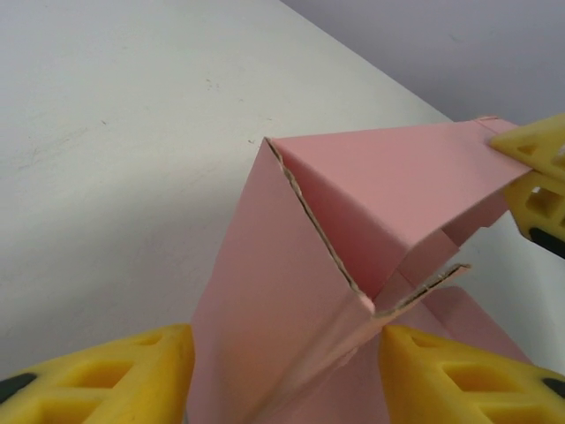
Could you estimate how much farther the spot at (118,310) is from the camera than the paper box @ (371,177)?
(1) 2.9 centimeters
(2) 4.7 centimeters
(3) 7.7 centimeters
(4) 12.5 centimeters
(2)
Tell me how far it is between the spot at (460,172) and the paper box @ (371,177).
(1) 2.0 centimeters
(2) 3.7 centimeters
(2)
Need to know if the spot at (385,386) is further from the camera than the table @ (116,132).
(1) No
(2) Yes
(1)
